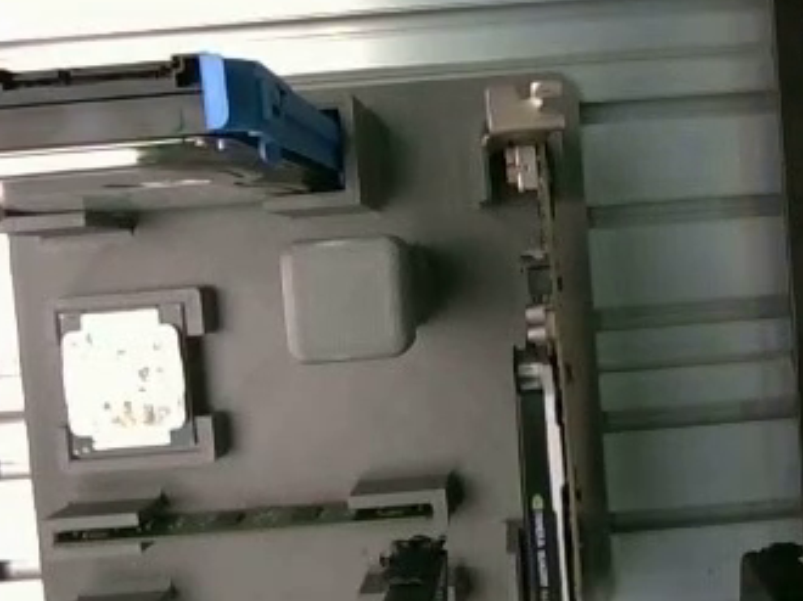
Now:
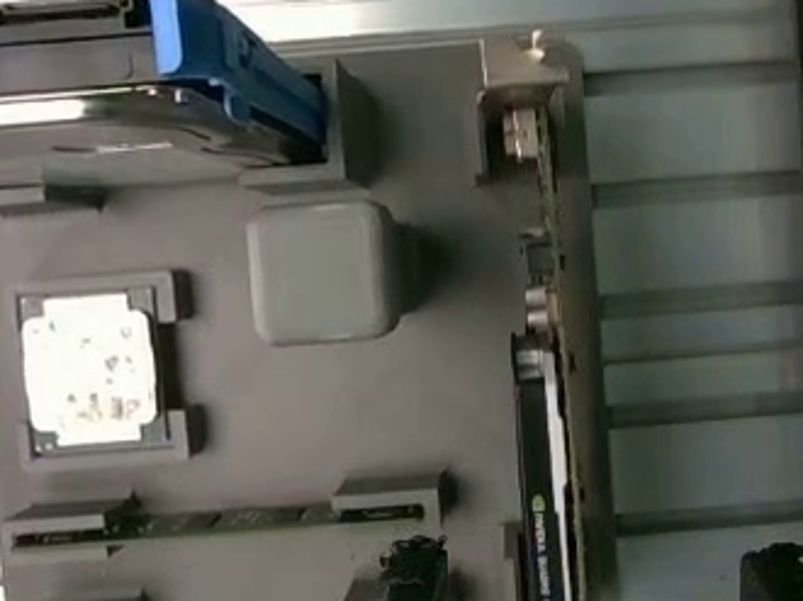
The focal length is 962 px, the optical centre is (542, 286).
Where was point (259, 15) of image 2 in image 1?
[279, 50]
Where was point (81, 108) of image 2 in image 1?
[136, 156]
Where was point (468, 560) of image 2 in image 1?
[472, 555]
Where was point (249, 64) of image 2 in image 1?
[281, 112]
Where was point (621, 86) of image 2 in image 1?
[615, 115]
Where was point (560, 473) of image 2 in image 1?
[558, 474]
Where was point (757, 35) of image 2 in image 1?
[741, 68]
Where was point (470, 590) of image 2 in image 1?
[474, 582]
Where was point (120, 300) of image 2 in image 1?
[152, 315]
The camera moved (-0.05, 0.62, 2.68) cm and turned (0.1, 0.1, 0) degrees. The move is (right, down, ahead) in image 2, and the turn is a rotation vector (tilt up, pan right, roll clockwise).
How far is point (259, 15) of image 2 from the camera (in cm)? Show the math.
In image 1: (279, 50)
Lens distortion: small
Corrected for the turn = (279, 50) rotated by (-0.1, -0.1, 0) degrees = (277, 52)
Parallax in y = 52 − 15 = 37 px
Pixels from centre = 52 − 286 = -234 px
Depth = (focal length × move down − pixels from centre × move ahead) ÷ parallax = (962 × 0.62 − (-234) × 2.68) ÷ 37 = (596.44 − (-627.12)) ÷ 37 = 1223.56 ÷ 37 = 33.1 cm
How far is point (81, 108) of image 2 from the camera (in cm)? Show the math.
In image 1: (136, 156)
Lens distortion: small
Corrected for the turn = (136, 156) rotated by (-0.1, -0.1, 0) degrees = (134, 158)
Parallax in x = 134 − 81 = 53 px
Pixels from centre = 134 − 542 = -408 px
Depth = (focal length × move right − pixels from centre × move ahead) ÷ parallax = (962 × (-0.05) − (-408) × 2.68) ÷ 53 = (-48.1 − (-1093.44)) ÷ 53 = 1045.34 ÷ 53 = 19.7 cm
